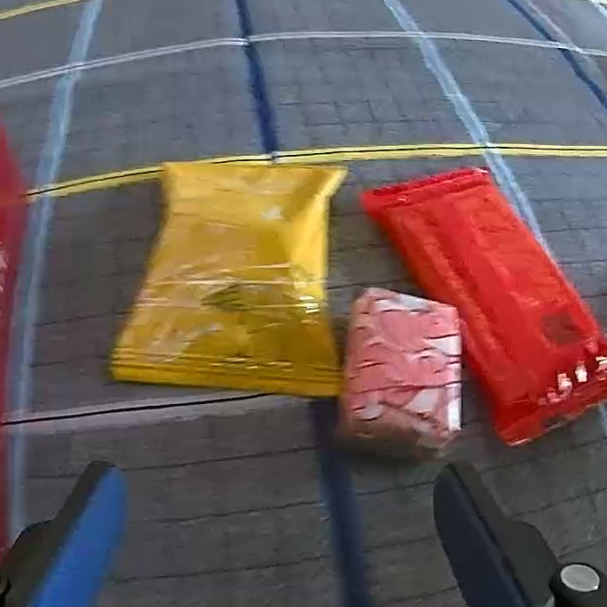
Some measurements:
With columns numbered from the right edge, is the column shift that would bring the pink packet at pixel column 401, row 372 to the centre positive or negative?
Positive
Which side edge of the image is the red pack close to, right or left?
Right
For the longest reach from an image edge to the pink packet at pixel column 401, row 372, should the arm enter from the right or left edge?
Left
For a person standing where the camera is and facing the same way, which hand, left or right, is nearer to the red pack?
Right
